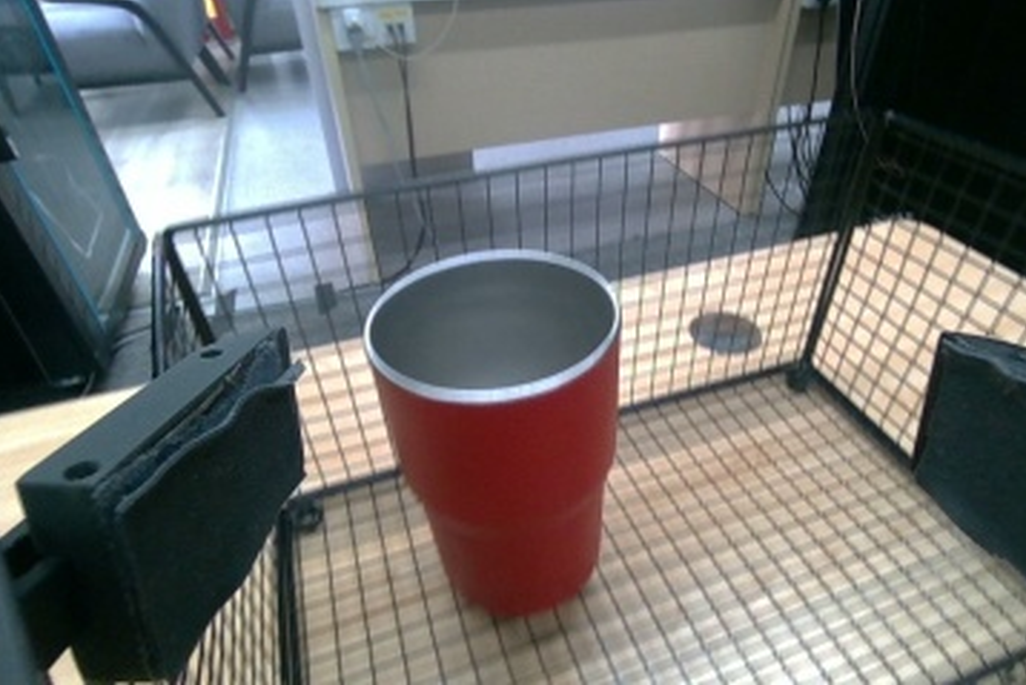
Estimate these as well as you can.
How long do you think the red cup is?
0.143m
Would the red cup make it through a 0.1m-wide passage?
yes
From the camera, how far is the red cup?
0.253m
